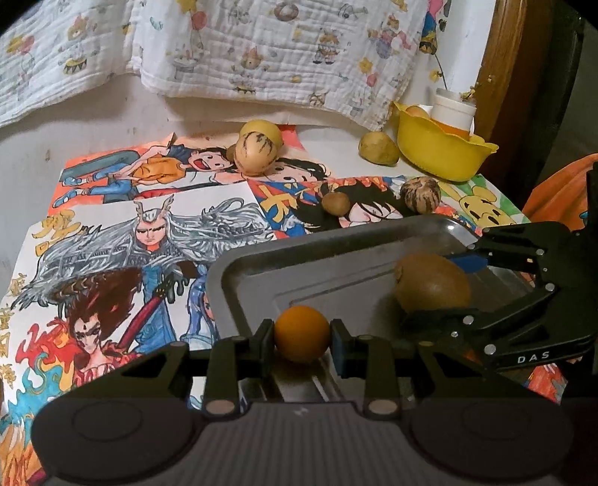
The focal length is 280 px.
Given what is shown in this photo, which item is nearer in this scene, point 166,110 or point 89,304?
point 89,304

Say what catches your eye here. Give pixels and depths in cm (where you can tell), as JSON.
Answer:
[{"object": "printed cloth", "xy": [262, 49], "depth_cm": 29.6}, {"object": "striped pale fruit", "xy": [257, 153], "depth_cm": 30.3}, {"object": "yellow fruit", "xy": [262, 129]}, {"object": "cartoon drawings", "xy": [150, 232], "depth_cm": 22.1}, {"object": "small orange fruit", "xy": [302, 333], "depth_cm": 14.0}, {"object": "small brown fruit", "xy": [335, 204], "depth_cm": 28.0}]

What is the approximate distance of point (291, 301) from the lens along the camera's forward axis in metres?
0.199

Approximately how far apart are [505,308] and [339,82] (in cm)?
40.5

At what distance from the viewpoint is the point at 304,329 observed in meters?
0.141

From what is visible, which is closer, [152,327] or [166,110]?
[152,327]

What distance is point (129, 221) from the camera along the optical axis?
8.86 inches

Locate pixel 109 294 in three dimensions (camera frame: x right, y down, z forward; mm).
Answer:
(-135, 24, 159)

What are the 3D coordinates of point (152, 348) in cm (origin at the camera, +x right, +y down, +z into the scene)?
(-9.1, 5.4, 14.5)

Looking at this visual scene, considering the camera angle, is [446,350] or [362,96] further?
[362,96]

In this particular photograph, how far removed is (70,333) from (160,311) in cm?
6.8

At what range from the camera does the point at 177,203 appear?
0.847 feet

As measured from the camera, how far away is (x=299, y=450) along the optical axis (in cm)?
4.4

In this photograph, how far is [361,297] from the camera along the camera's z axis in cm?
21.3

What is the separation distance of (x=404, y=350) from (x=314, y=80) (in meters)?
0.413

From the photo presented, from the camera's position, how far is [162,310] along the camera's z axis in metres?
0.165

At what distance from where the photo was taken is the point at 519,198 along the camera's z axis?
58.9cm

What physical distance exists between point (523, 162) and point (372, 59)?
1.730 ft
